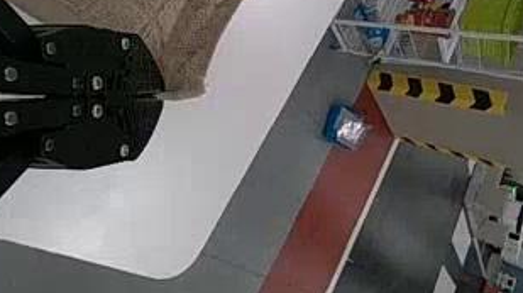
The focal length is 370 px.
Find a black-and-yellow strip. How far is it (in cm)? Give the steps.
Location: (467, 97)
Edges: (370, 79), (505, 104)
Apparent size = √((505 − 370)² + (104 − 79)²) = 137 px
Physical size ≈ 78.7 cm
Depth = focal length × physical size / apparent size = 370 × 78.7 / 137 = 212.5 cm
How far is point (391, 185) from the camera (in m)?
3.172
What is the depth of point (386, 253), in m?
3.435
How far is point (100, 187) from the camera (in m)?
0.310
